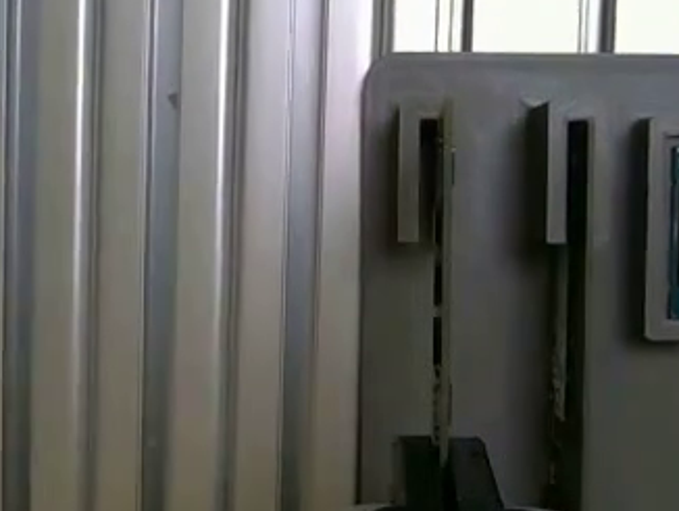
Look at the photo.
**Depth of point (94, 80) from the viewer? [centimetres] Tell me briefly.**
Measured from the camera, point (94, 80) is 23.1 cm away.

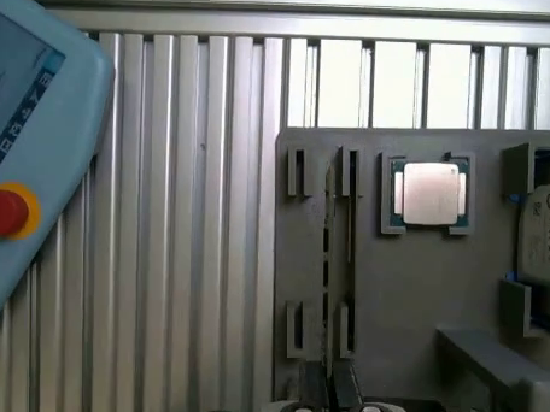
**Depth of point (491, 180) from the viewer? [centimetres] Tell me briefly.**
Measured from the camera, point (491, 180) is 33.6 cm away.

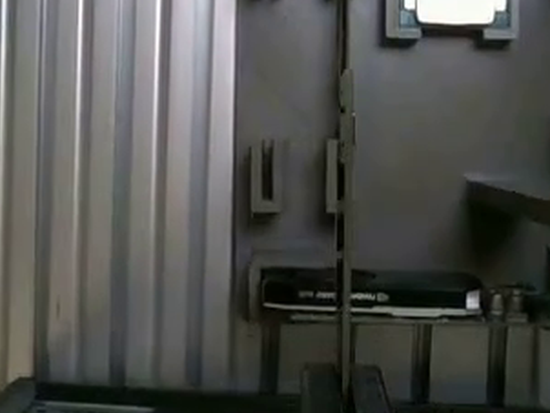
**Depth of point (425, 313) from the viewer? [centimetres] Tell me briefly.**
Measured from the camera, point (425, 313) is 29.1 cm away.

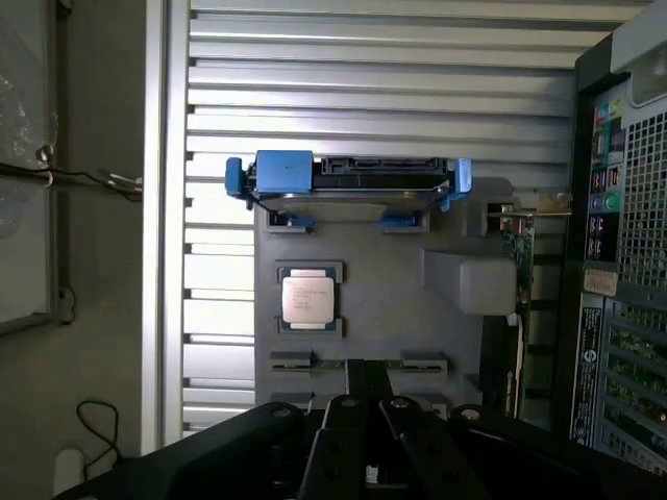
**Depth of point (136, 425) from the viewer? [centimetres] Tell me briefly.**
Measured from the camera, point (136, 425) is 126.5 cm away.

